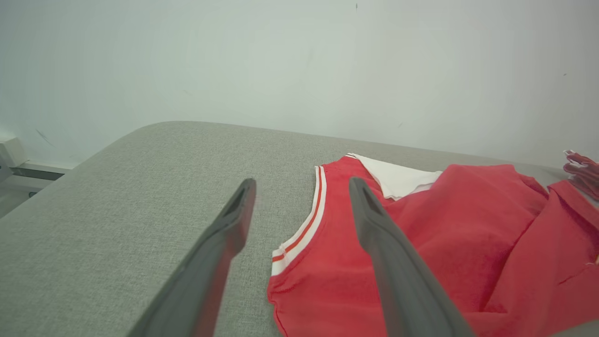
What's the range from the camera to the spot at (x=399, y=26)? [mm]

499 millimetres

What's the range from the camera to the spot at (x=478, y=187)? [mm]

275 millimetres

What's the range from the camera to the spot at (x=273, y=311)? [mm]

171 millimetres

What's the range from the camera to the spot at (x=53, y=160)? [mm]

679 millimetres

